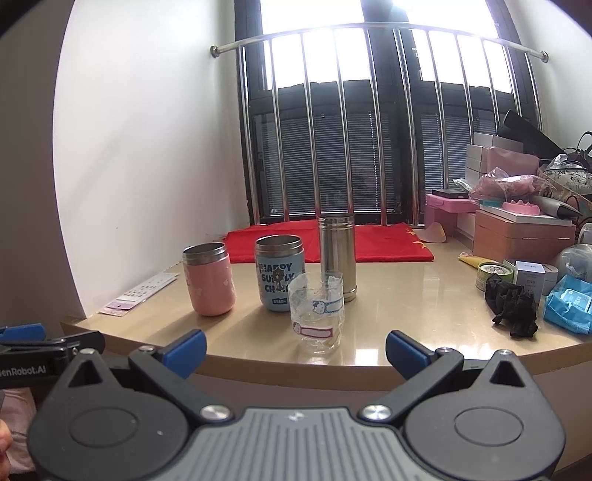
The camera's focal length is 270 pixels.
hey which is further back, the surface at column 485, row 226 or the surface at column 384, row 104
The surface at column 384, row 104
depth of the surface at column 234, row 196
About 1217 millimetres
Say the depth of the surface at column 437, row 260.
About 631 millimetres
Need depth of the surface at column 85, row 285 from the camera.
About 471 millimetres
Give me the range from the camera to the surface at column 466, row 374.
About 75 millimetres
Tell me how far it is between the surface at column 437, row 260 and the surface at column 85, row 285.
About 833 millimetres
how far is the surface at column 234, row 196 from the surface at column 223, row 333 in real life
About 936 millimetres
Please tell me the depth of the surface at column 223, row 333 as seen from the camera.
About 403 millimetres
